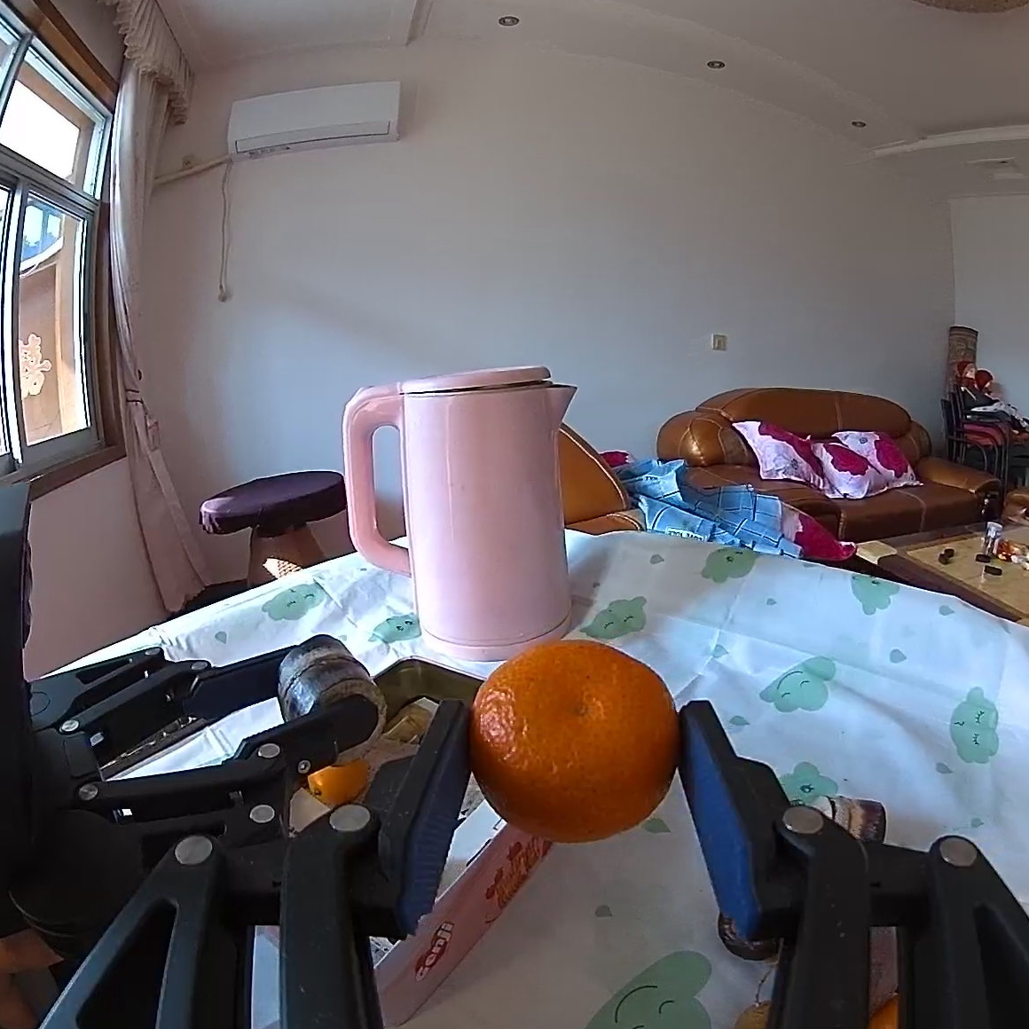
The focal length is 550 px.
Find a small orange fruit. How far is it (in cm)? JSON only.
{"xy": [572, 724], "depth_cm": 10.6}
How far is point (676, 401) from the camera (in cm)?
276.9
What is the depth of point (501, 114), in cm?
193.5
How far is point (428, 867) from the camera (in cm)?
7.5
